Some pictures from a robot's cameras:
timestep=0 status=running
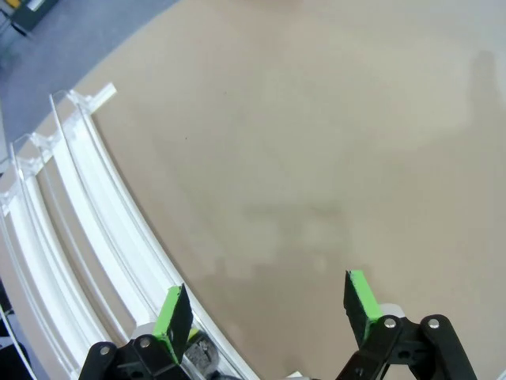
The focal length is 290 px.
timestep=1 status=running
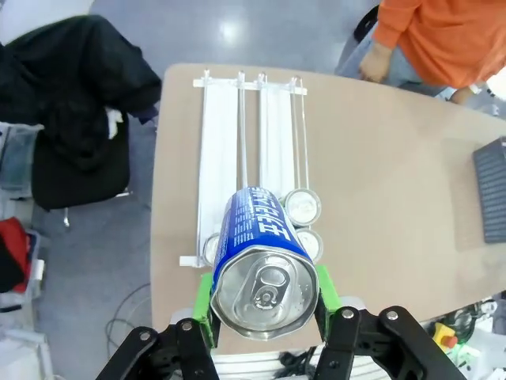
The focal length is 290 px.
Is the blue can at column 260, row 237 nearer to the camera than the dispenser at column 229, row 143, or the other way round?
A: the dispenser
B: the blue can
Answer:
B
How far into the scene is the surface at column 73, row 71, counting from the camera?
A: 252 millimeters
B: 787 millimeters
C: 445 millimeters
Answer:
B
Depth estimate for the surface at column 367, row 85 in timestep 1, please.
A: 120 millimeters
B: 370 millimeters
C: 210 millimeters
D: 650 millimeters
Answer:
D
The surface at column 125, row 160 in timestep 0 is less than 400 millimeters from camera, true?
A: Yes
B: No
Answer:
A
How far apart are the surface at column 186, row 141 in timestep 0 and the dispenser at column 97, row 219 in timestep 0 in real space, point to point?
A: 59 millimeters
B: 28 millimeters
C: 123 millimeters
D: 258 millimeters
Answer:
C
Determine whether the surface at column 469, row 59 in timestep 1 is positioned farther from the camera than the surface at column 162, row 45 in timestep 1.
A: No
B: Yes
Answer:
A
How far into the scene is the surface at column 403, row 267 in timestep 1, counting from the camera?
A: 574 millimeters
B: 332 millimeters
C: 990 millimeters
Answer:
A
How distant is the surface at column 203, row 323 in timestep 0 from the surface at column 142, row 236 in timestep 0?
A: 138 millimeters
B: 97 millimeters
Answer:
B
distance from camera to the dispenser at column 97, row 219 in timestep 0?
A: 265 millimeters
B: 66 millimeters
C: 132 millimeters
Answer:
A
